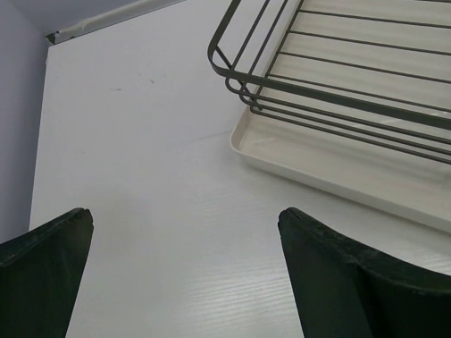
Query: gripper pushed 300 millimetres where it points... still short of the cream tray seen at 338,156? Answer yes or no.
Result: No.
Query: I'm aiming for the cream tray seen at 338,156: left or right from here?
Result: right
